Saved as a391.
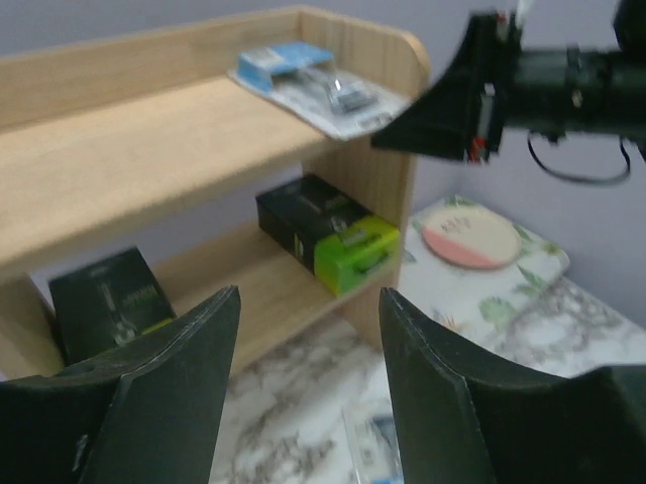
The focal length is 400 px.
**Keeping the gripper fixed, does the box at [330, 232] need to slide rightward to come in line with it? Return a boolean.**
False

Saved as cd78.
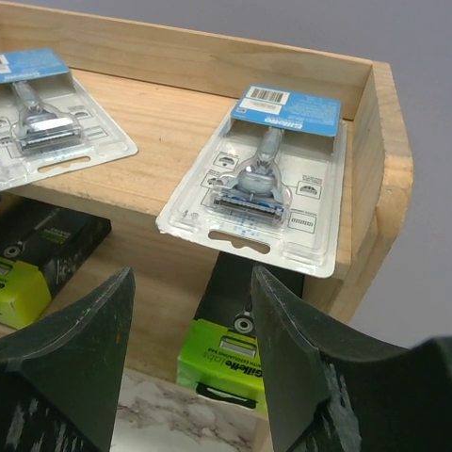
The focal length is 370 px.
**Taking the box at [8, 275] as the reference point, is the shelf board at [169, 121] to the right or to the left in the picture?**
Right

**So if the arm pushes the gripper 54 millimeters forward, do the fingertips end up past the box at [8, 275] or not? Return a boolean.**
False

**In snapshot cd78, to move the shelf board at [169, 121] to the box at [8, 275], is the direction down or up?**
Down

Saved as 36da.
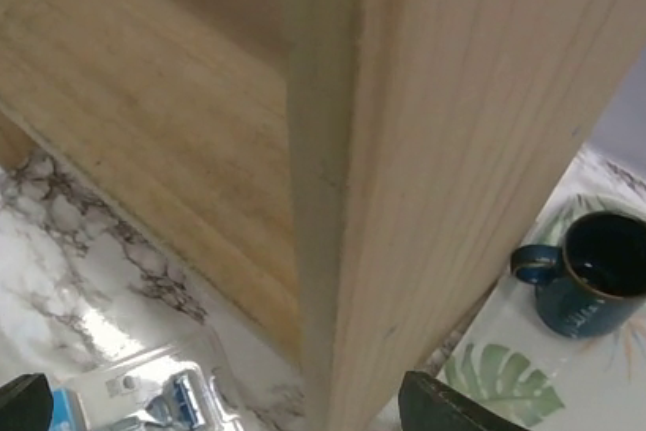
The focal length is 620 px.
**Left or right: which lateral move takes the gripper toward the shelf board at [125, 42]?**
Left

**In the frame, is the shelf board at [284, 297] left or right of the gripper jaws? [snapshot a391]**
Left

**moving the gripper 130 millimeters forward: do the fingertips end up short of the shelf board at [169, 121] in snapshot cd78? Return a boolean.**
True

